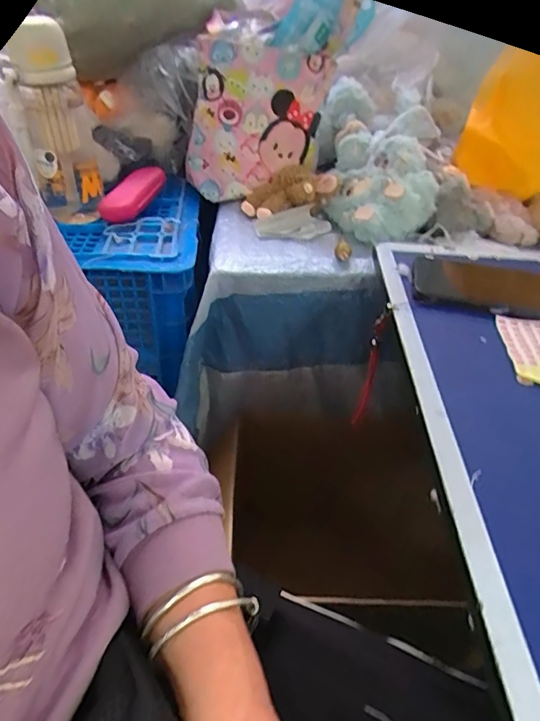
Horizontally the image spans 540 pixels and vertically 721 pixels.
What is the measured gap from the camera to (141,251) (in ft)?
2.019

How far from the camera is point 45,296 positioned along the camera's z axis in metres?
0.241

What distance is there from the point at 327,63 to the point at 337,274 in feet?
0.952

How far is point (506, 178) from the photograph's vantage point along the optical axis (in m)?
0.738

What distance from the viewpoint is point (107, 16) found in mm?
669

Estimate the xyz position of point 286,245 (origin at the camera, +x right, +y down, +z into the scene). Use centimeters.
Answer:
(2.1, -14.5, 63.3)

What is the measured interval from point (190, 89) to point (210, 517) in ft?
2.101

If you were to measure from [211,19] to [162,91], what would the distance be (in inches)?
4.60

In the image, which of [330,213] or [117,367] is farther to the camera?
[330,213]

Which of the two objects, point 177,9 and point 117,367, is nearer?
point 117,367

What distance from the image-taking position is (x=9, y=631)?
198 mm

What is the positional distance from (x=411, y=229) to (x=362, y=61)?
382mm

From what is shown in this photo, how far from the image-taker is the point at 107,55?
71.0cm

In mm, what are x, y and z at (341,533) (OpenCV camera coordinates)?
(130, 315, 909)

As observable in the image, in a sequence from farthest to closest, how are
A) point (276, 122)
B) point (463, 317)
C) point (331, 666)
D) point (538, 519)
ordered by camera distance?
point (276, 122)
point (538, 519)
point (463, 317)
point (331, 666)

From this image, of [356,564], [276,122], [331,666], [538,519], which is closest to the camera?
[331,666]

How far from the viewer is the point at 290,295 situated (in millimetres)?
617

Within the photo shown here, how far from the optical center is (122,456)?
13.46 inches

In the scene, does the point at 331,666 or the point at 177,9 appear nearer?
the point at 331,666

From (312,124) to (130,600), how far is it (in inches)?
24.56

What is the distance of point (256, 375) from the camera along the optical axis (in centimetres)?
70.1

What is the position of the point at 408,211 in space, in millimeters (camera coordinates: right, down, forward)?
(174, -188, 628)

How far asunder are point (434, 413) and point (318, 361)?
296mm
